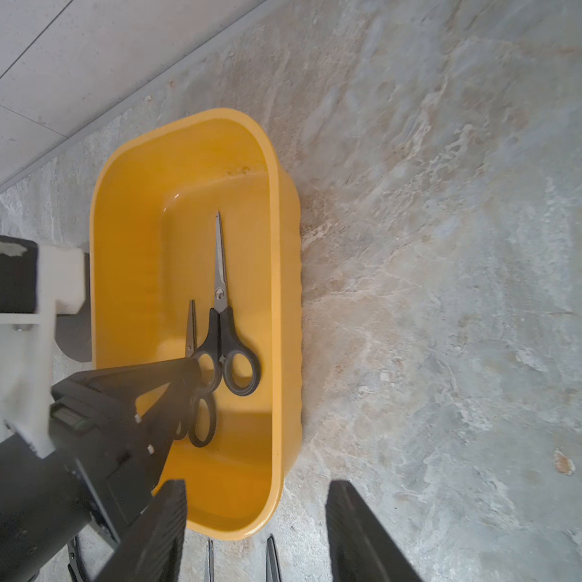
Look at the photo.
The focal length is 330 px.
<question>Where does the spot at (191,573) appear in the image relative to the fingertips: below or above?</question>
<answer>Below</answer>
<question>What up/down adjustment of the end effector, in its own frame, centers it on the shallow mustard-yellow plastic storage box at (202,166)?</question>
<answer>Up: 65 mm</answer>
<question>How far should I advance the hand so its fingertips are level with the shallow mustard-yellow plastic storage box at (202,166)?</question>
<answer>221 mm</answer>
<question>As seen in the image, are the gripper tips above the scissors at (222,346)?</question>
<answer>No</answer>
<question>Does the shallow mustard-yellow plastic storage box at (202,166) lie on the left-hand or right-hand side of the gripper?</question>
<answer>Left</answer>
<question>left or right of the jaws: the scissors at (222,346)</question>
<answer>Left</answer>
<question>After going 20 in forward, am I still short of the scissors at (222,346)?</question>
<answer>No</answer>
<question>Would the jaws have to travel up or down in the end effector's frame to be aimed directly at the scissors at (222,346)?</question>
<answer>Down</answer>
